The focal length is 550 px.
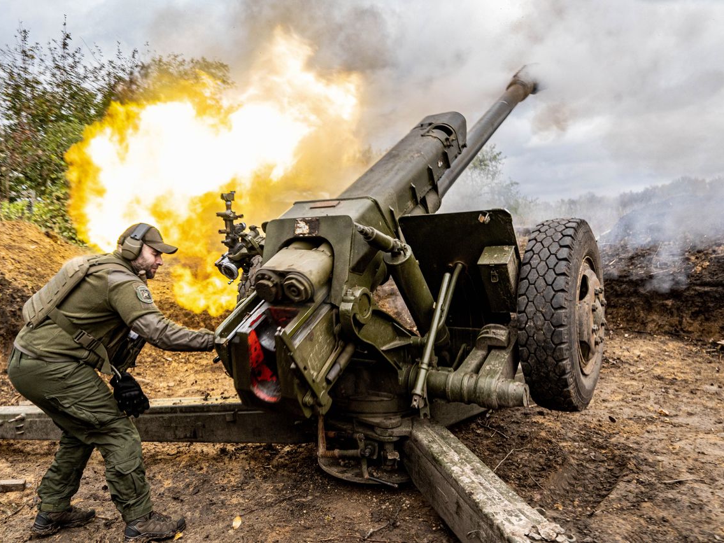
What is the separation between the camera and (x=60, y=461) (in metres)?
3.23

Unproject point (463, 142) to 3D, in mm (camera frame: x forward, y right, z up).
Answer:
(5195, 953, 1212)

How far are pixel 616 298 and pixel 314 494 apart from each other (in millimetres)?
5124

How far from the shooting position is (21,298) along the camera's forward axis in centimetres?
586

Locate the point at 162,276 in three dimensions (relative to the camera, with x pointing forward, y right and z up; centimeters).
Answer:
(844, -310, -8)

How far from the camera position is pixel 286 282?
9.38ft

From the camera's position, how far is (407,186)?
421 centimetres

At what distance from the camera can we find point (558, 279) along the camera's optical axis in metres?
3.36

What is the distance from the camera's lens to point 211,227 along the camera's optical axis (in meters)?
9.78

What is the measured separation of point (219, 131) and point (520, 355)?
505cm

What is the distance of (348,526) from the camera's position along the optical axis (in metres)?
3.10

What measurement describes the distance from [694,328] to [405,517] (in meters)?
4.95

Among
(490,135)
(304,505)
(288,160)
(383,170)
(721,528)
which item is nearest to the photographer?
(721,528)

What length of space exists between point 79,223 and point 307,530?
18.0ft

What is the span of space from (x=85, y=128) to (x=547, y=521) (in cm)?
754

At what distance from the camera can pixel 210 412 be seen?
3912 mm

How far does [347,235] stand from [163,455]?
95.8 inches

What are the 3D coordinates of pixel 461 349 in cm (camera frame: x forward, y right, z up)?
(389, 70, -55)

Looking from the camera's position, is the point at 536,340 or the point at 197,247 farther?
the point at 197,247

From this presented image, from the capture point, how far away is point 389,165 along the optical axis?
14.1ft

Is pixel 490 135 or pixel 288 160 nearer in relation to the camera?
pixel 490 135

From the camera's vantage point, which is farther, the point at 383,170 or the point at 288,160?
the point at 288,160

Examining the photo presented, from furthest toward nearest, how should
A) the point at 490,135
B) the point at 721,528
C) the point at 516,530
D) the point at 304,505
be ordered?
1. the point at 490,135
2. the point at 304,505
3. the point at 721,528
4. the point at 516,530
